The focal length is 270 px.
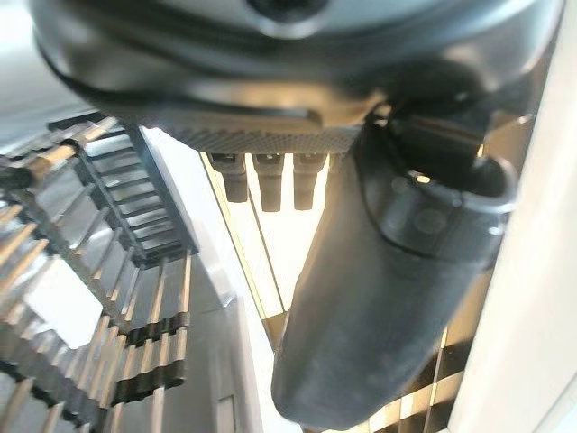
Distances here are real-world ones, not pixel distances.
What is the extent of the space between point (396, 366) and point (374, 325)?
0.046ft

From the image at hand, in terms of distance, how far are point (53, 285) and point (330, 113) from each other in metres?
0.258

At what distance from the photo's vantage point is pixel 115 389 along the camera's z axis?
230mm

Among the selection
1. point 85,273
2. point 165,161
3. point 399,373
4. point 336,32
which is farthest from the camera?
point 165,161

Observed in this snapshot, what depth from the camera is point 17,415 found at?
0.150 metres

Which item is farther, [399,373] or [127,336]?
[127,336]

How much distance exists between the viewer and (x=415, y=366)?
0.219 feet

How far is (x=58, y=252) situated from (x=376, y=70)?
283 mm

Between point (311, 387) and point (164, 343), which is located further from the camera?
point (164, 343)

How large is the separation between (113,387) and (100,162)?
0.240 m

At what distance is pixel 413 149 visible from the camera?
0.055 meters

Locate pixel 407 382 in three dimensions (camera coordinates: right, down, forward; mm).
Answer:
(27, 39, 71)

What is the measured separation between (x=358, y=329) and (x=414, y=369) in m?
0.019

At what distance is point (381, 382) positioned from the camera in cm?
6.9

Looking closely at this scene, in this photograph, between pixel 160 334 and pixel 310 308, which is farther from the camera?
pixel 160 334

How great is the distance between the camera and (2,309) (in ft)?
0.527

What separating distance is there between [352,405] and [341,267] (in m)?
0.044

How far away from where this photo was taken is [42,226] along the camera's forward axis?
0.218m

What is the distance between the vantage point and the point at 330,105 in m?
0.054

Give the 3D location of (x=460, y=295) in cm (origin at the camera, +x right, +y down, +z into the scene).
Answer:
(3.2, 1.3, 5.6)

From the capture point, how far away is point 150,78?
0.048 m

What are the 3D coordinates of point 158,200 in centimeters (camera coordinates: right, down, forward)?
(-19.7, -4.0, 37.7)

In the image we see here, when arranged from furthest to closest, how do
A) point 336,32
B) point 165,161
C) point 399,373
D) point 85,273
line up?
1. point 165,161
2. point 85,273
3. point 399,373
4. point 336,32
